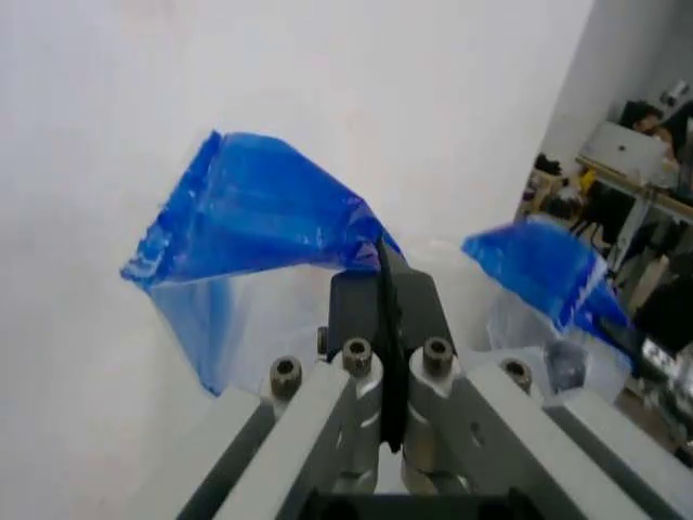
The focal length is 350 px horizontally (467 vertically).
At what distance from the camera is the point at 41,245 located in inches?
10.56

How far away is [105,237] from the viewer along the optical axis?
11.52 inches

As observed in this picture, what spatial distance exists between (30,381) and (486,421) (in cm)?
38.4

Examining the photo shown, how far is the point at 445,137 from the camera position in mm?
509

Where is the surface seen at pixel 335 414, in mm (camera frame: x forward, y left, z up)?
(74, 2, -24)

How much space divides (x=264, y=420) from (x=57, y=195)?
280 mm

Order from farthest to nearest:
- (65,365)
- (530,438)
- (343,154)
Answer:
(343,154)
(65,365)
(530,438)

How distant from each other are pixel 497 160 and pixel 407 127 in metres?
0.25

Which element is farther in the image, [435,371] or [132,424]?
[132,424]

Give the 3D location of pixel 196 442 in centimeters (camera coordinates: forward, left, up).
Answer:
(6.8, 2.9, -2.7)

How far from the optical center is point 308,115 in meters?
0.36

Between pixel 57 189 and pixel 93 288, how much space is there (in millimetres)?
72

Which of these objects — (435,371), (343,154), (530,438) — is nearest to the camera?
(530,438)

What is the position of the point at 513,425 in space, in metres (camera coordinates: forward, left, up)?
(0.064, -0.031, -0.023)

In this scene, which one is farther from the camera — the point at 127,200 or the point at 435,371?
the point at 127,200

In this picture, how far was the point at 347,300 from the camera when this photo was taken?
0.12 meters

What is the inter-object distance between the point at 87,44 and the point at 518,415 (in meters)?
0.30

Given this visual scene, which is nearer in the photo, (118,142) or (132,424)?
(118,142)

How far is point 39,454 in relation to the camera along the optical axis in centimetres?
33.0

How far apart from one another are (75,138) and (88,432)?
228 millimetres

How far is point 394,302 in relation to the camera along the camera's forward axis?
0.11 metres

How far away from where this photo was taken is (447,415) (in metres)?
0.08

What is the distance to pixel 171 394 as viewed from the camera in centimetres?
39.1
